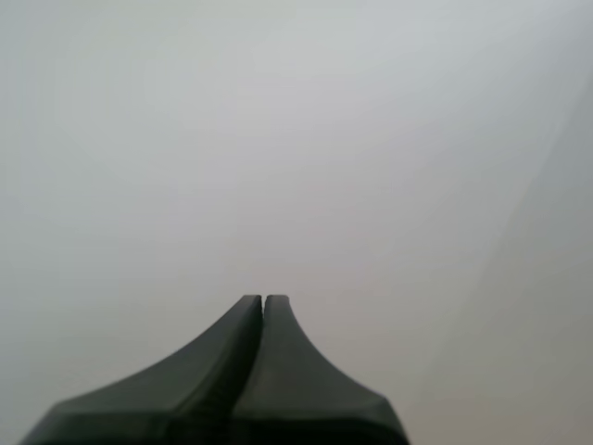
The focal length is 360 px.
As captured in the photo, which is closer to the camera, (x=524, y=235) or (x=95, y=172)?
(x=95, y=172)

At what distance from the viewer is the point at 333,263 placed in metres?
0.396

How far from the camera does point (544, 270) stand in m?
0.466

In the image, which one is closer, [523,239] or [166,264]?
[166,264]

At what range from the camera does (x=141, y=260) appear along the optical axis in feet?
1.144

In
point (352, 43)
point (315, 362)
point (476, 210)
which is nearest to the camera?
point (315, 362)

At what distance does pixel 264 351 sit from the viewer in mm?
83

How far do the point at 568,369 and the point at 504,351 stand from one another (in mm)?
112

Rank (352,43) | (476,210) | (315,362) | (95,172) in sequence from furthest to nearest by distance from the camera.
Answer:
(476,210)
(352,43)
(95,172)
(315,362)

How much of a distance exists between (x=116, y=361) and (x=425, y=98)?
430mm

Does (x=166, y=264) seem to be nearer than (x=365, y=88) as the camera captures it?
Yes

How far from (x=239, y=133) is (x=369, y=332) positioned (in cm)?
26.3

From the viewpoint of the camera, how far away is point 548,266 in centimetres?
46.7

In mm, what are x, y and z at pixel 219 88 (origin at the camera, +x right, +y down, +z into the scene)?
(-84, -133, 361)

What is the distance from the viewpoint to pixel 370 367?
0.417 metres

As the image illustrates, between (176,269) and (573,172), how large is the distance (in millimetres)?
505

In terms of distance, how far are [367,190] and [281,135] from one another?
0.111 meters

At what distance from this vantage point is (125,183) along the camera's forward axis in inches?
13.63

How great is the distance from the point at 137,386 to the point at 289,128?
340mm

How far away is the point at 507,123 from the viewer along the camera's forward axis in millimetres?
438

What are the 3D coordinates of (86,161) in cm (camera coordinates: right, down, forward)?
(-20.4, -5.5, 33.8)

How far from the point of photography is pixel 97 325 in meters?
0.343

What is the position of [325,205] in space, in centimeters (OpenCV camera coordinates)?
(2.5, -1.6, 38.9)
